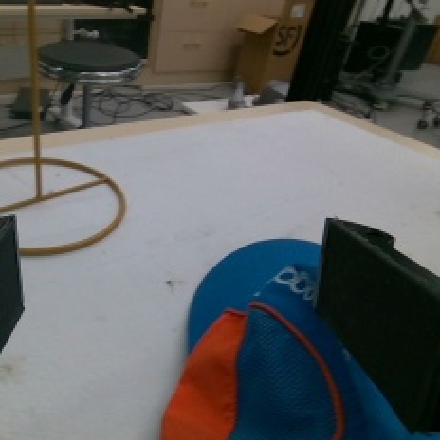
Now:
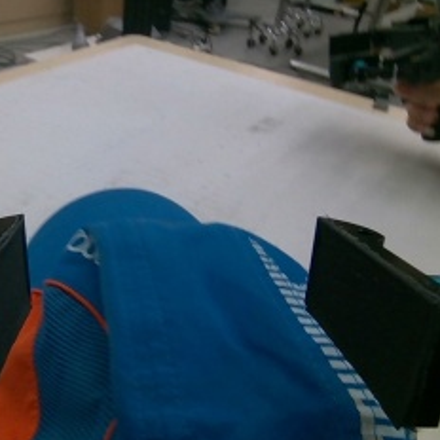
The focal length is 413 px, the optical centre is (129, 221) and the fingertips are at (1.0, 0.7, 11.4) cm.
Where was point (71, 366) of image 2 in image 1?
[277, 381]
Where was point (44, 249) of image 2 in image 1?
[234, 276]
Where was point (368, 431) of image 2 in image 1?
out of view
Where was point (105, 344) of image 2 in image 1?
[315, 368]
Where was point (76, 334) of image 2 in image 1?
[285, 354]
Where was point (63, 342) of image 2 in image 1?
[271, 358]
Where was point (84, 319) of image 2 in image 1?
[293, 343]
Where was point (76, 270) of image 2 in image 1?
[284, 299]
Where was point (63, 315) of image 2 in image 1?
[272, 335]
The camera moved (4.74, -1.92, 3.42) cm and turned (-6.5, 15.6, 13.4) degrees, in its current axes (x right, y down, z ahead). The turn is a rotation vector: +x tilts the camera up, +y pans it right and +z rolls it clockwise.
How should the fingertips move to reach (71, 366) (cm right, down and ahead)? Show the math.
In image 1: (277, 381)
Lens distortion: small
Corrected for the turn = (277, 381) rotated by (6.5, -15.6, -13.4) degrees = (181, 299)
Parallax in x = 181 - 71 = 110 px
Pixels from centre = 181 - 129 = 52 px
Depth = (focal length * move right - pixels from centre * move ahead) / parallax = (413 * 4.74 - 52 * 3.42) / 110 = (1957.62 - 177.84) / 110 = 1779.78 / 110 = 16.2 cm
Right of the camera = (x - centre x) * depth / focal length = (71 - 129) * 16.2 / 413 = -2.3 cm
Down from the camera = (y - centre y) * depth / focal length = (366 - 221) * 16.2 / 413 = 5.7 cm
From the fingertips = (right, down, depth) - fingertips = (-2.3, 5.7, 16.2) - (1.0, 0.7, 11.4) = (-3.3, 5.0, 4.8) cm
Is that point where the fingertips would close? no
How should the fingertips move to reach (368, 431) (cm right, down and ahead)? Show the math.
In image 1: out of view, so can't triangulate
Estimated depth ≈ 12.0 cm
Right of the camera = (x - centre x) * depth / focal length = (368 - 129) * 12.0 / 413 = 6.9 cm
Down from the camera = (y - centre y) * depth / focal length = (431 - 221) * 12.0 / 413 = 6.1 cm
From the fingertips = (right, down, depth) - fingertips = (6.9, 6.1, 12.0) - (1.0, 0.7, 11.4) = (5.9, 5.4, 0.6) cm
Is that point where the fingertips would close? no
